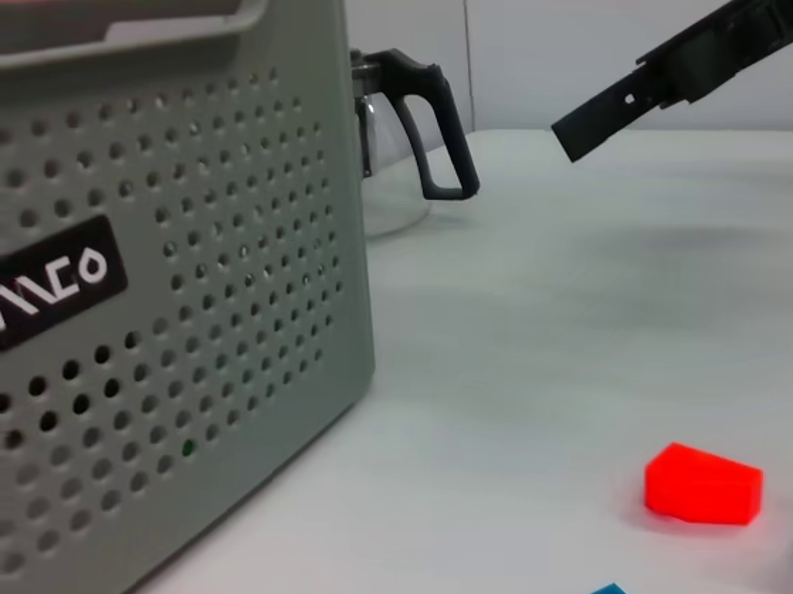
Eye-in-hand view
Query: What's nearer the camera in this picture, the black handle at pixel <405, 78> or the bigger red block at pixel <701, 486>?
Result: bigger red block
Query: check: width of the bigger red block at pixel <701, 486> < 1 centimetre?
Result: no
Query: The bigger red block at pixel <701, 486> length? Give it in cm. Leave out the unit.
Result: 3.7
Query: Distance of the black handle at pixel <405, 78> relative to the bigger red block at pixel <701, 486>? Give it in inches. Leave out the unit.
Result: 15.0
